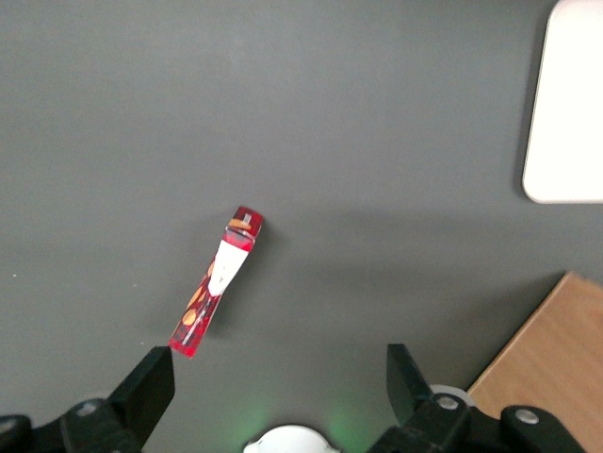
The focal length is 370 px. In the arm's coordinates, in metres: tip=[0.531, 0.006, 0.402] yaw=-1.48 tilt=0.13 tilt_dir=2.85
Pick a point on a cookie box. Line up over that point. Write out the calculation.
Cookie box: at (218, 280)
Going straight down, the gripper lands at: (306, 191)
Offset right in the picture ≈ -0.113 m
Offset up in the picture ≈ -0.097 m
Picture right, in the arm's axes = (cos(yaw), sin(yaw)) = (cos(-1.48), sin(-1.48)) = (0.091, -0.996)
Picture up, in the arm's axes = (-sin(yaw), cos(yaw)) = (0.996, 0.091)
Move = offset right × picture right + offset up × picture up = -0.113 × (0.091, -0.996) + (-0.097) × (0.996, 0.091) = (-0.107, 0.104) m
Target = tip + move = (0.531, 0.006) + (-0.107, 0.104) = (0.424, 0.110) m
Length of the move = √((-0.107)² + 0.104²) = 0.149 m
Lined up to begin with (within 0.02 m)? 0.149 ≥ 0.02, so no
